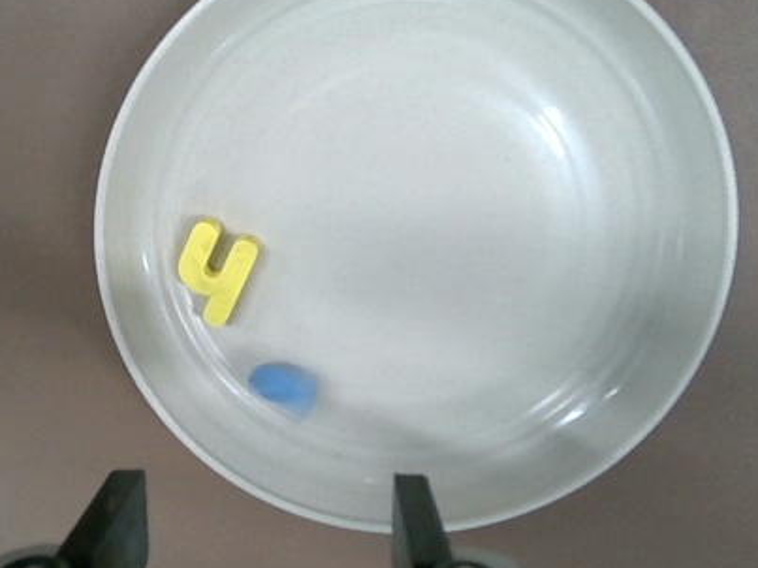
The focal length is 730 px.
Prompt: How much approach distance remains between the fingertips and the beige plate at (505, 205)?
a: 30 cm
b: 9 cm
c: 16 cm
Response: b

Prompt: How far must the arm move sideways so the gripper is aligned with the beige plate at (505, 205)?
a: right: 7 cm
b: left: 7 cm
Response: a

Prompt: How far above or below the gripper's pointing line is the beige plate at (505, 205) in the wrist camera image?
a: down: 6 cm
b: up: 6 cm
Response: b

